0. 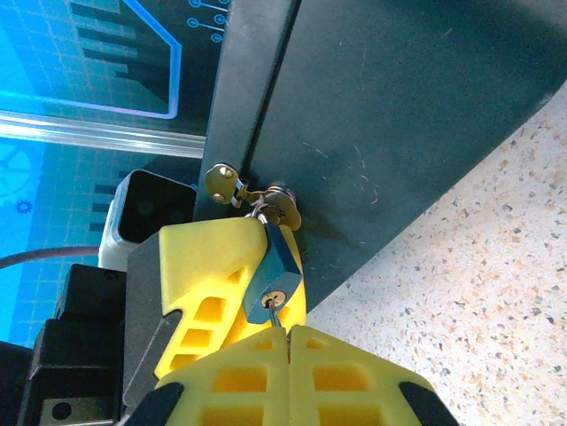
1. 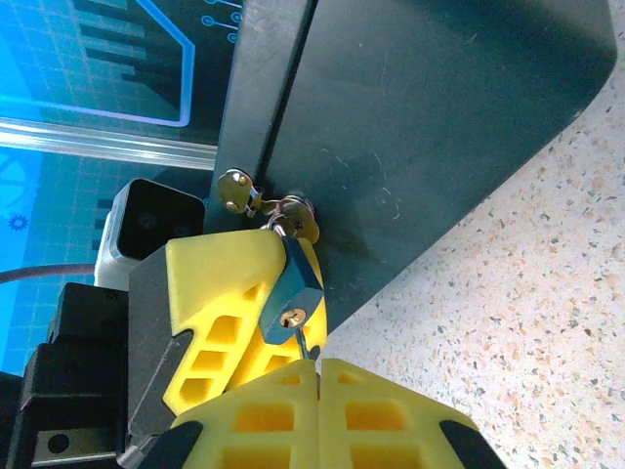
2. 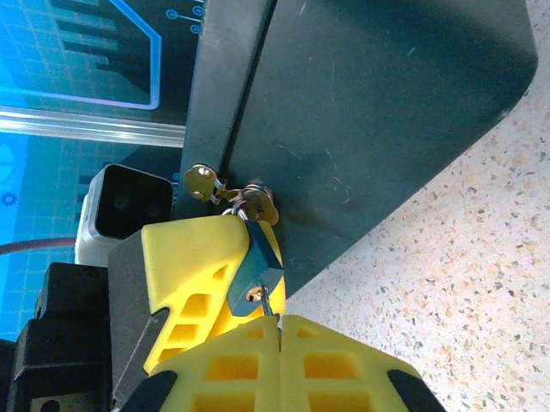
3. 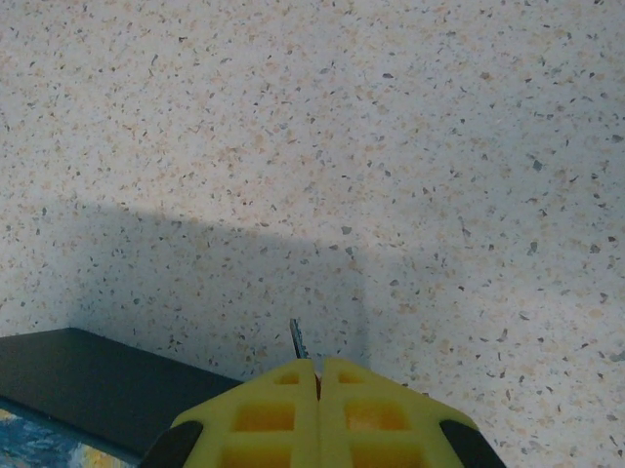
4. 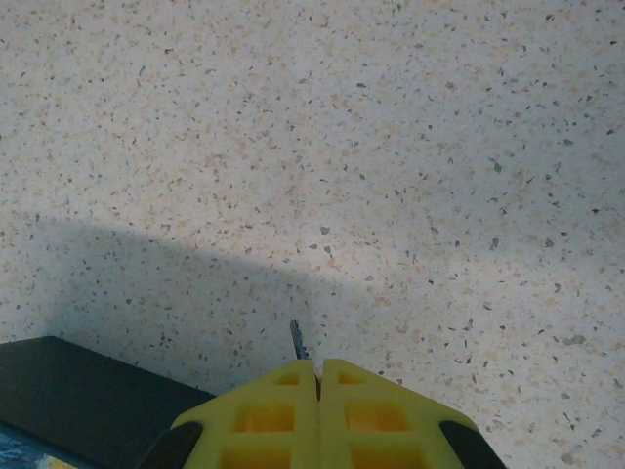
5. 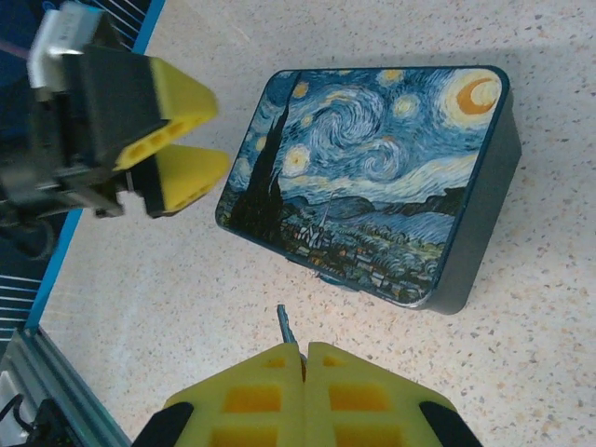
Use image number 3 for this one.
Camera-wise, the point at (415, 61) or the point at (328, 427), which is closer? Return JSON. {"result": "point at (328, 427)"}
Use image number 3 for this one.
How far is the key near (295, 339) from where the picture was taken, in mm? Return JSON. {"result_mm": 163}
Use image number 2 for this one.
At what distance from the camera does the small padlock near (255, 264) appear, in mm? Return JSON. {"result_mm": 114}
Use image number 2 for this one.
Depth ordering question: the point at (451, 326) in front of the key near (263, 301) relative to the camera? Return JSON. {"result": false}
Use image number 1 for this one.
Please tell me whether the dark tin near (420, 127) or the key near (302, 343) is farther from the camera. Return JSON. {"result": "key"}
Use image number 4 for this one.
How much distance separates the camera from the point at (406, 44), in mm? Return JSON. {"result_mm": 175}
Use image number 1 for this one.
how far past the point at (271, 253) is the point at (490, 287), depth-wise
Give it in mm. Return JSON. {"result_mm": 63}
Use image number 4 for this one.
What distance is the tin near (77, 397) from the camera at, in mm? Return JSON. {"result_mm": 146}
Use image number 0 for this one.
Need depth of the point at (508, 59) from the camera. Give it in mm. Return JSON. {"result_mm": 73}
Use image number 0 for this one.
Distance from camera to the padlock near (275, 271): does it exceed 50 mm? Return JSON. {"result": true}
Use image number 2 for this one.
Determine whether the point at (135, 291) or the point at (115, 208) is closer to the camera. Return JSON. {"result": "point at (135, 291)"}
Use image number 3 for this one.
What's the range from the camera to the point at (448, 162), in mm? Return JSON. {"result_mm": 155}
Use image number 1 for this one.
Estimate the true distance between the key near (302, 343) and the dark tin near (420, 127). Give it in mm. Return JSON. {"result_mm": 76}
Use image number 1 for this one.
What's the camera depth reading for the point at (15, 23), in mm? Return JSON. {"result_mm": 533}
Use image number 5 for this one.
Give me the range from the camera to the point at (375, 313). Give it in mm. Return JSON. {"result_mm": 260}
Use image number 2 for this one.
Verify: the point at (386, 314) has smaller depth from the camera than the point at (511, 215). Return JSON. {"result": false}
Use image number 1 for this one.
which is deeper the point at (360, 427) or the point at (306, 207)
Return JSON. {"result": "point at (306, 207)"}
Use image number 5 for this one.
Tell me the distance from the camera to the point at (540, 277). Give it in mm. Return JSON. {"result_mm": 208}
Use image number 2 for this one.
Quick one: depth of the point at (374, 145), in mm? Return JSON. {"result_mm": 101}
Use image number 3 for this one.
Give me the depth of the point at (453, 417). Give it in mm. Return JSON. {"result_mm": 64}
